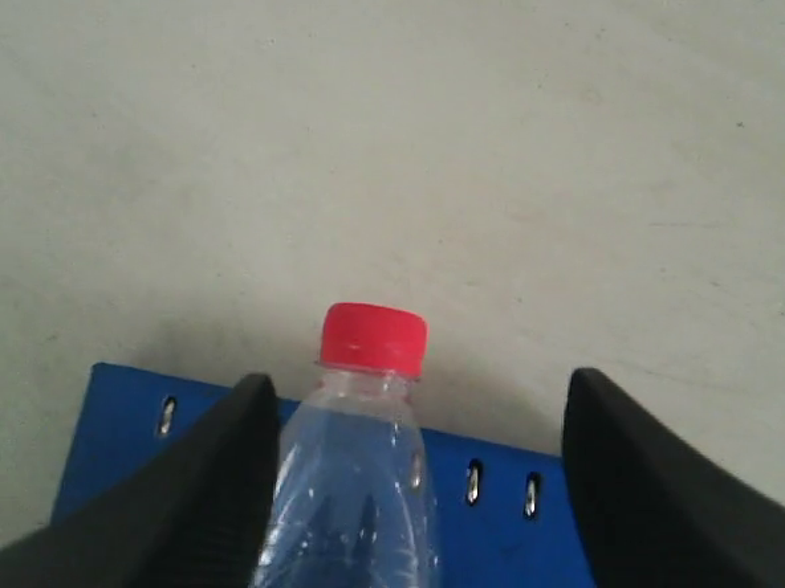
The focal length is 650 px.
Should the end effector go left or right so it's aligned with the binder? -> right
Estimate how much forward motion is left before the fingertips come level with the binder. Give it in mm. Just the number. -> 66
